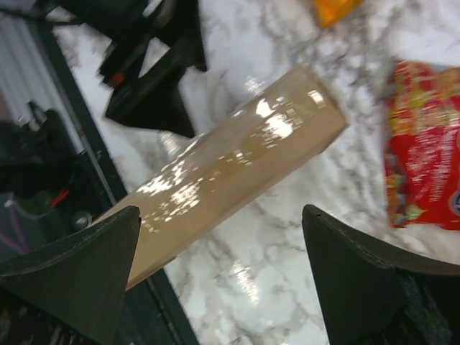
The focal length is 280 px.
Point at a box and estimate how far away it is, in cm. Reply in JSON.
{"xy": [295, 118], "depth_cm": 21.5}
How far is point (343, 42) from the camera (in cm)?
39.1
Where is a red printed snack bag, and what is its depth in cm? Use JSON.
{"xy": [422, 154], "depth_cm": 32.7}
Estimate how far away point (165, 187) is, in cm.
23.4
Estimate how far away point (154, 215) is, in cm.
23.4
